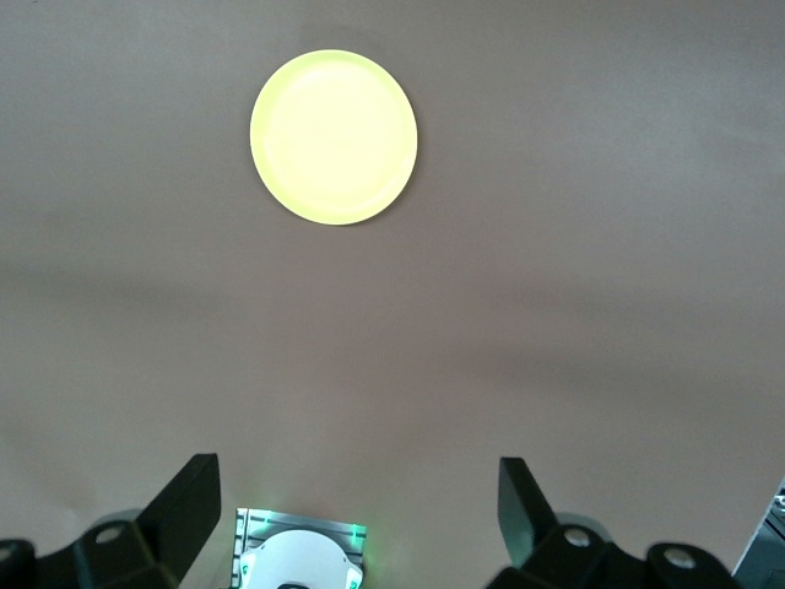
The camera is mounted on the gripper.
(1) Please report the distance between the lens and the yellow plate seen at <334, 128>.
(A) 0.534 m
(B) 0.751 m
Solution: (A)
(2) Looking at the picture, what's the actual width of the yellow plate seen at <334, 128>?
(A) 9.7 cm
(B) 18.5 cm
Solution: (B)
